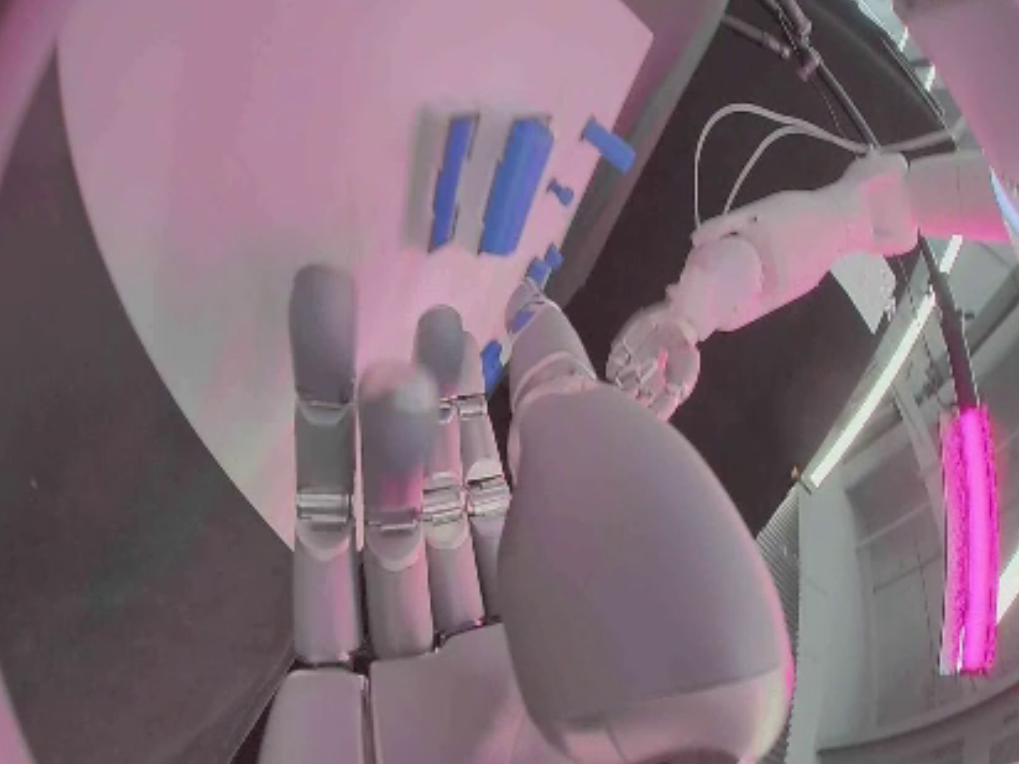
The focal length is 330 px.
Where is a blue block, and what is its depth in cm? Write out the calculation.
Location: (518, 174)
Opposite edges: (493, 252), (537, 118)
Size in the image = √((537 - 493)² + (252 - 118)²) = 141 px
Physical size ≈ 6.1 cm
Distance from the camera = focal length × physical size / size in the image = 330 × 6.1 / 141 = 14.3 cm
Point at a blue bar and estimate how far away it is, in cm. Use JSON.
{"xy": [461, 132], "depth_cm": 11.0}
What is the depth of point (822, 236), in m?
0.316
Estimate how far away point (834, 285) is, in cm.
80.5
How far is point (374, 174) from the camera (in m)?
0.099
